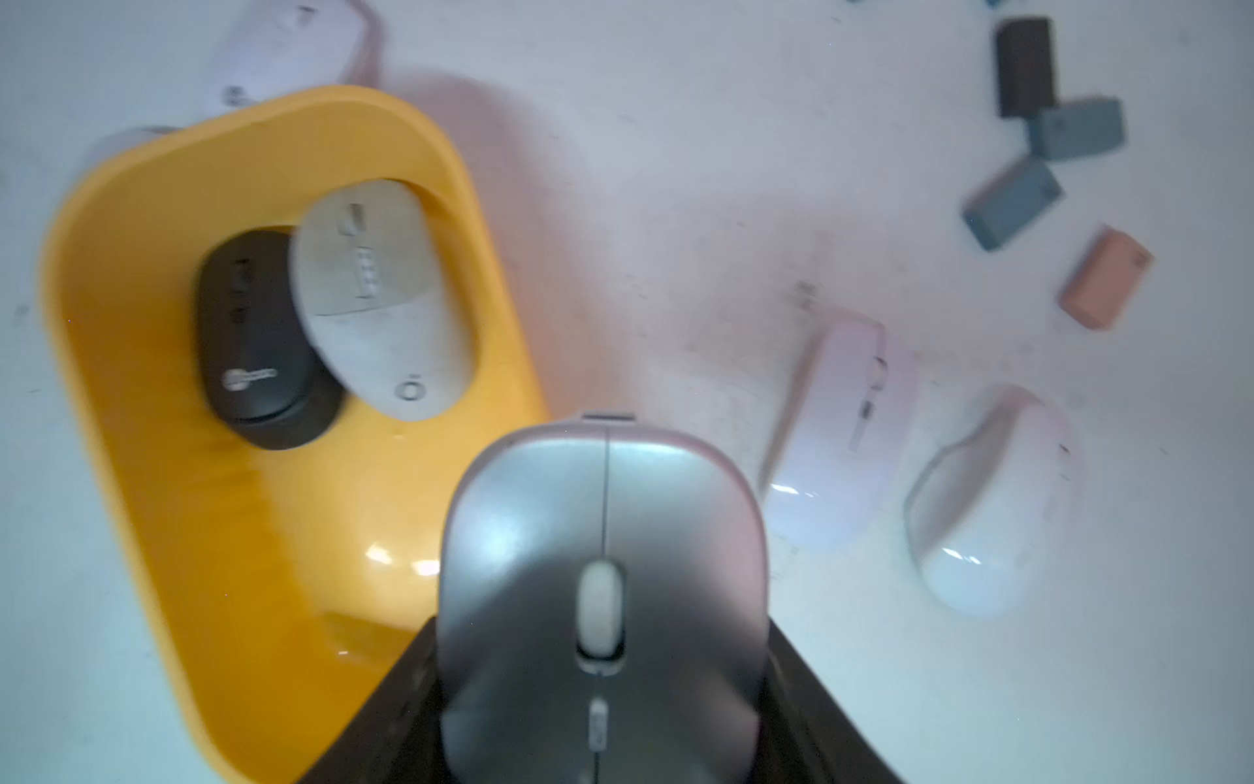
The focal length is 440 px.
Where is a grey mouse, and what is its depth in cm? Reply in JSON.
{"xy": [603, 627], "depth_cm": 7.6}
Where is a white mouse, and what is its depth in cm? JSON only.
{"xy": [376, 300], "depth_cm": 18.7}
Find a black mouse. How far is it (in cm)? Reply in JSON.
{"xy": [272, 390], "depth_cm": 20.4}
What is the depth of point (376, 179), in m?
0.20
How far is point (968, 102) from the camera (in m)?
0.25
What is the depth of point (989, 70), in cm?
24.8
